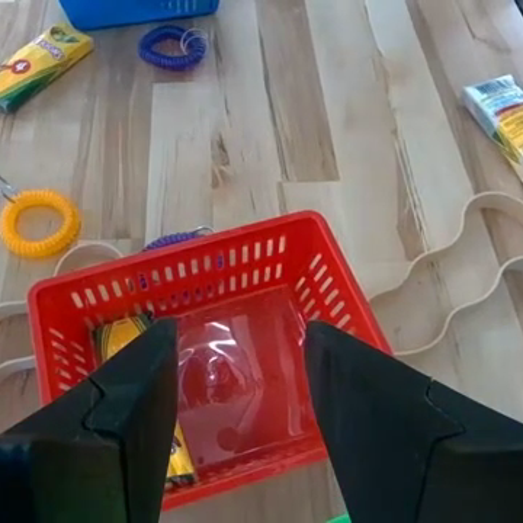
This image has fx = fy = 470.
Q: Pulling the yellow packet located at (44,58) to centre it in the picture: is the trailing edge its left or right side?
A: Left.
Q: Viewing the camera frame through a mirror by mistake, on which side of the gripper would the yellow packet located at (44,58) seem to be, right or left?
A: Right.
